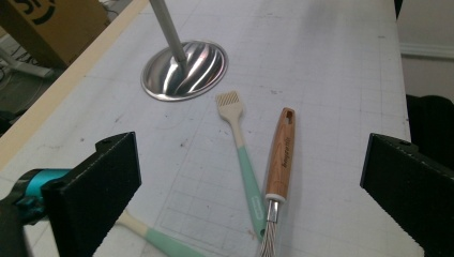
Operator: How wide is the wooden handle at (x=280, y=169) where the fingers would close on it? Answer in millimeters. Just the number.
Robot: 23
Operator: which one is more distant the wooden handle at (x=280, y=169) or the brush at (x=229, y=103)
Robot: brush
Operator: Based on this photo, what's the distance between the brush at (x=229, y=103) and the wooden handle at (x=280, y=169)? Answer in millimeters. Just the number.
Robot: 124
